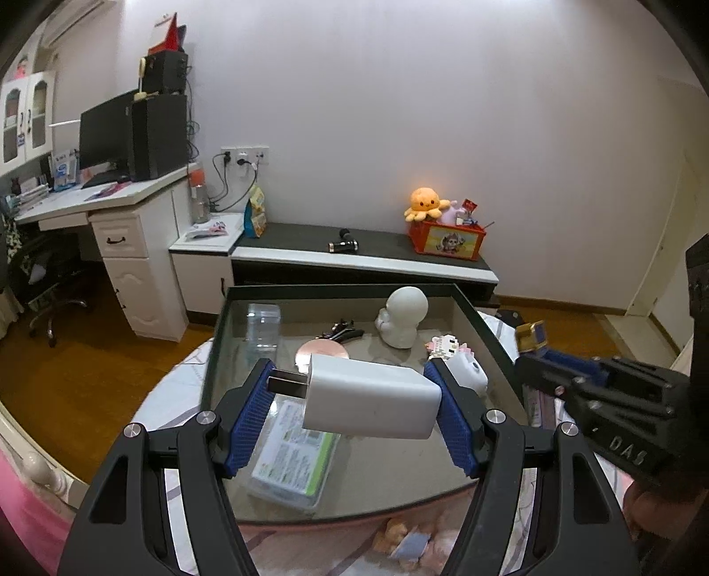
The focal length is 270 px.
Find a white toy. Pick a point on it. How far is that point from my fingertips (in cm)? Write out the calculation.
Where the fingertips would meet: pixel (347, 362), depth: about 13.1 cm
White toy: pixel (397, 321), depth: about 28.9 cm
Forward = object depth - fingertip depth = 28.9 - 13.1 = 15.8 cm
Right of the fingertips: about 5.4 cm
Down from the fingertips: about -0.3 cm
Straight-line distance = sqrt(forward^2 + right^2 + down^2) = sqrt(15.8^2 + 5.4^2 + (-0.3)^2) = 16.7 cm
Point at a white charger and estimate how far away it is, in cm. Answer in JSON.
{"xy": [350, 397], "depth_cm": 8.9}
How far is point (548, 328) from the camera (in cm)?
150.3
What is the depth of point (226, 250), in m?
1.00
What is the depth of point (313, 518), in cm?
11.5
